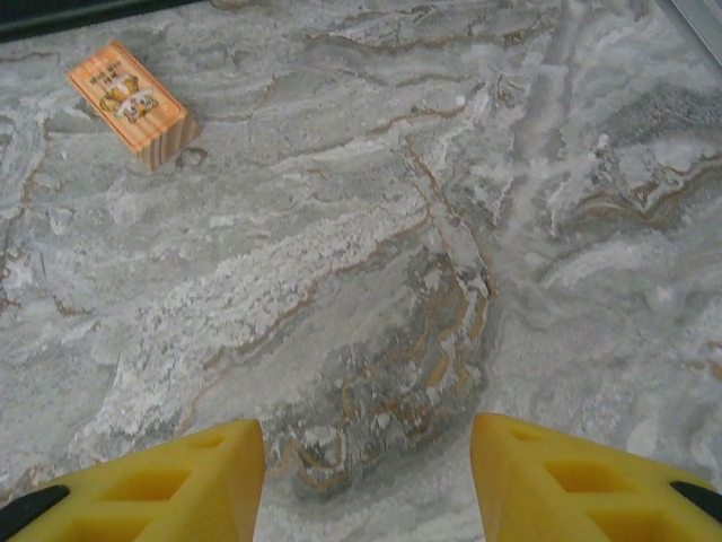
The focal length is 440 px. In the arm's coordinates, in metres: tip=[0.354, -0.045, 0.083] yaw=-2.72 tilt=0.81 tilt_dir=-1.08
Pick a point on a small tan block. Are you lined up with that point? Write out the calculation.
Small tan block: at (149, 119)
Going straight down, the gripper lands at: (380, 438)
Offset right in the picture ~ -0.094 m
Offset up in the picture ~ 0.130 m
Picture right, in the arm's axes = (cos(yaw), sin(yaw)) = (cos(-2.72), sin(-2.72)) = (-0.912, -0.409)
Picture up, in the arm's axes = (-sin(yaw), cos(yaw)) = (0.409, -0.912)
Move = offset right * picture right + offset up * picture up = -0.094 * (-0.912, -0.409) + 0.130 * (0.409, -0.912) = (0.139, -0.080) m
Goal = tip + move = (0.354, -0.045) + (0.139, -0.080) = (0.493, -0.125) m
Length of the move = sqrt(0.139**2 + (-0.080)**2) = 0.160 m
Lined up (within 0.02 m)? 0.160 >= 0.02, so no
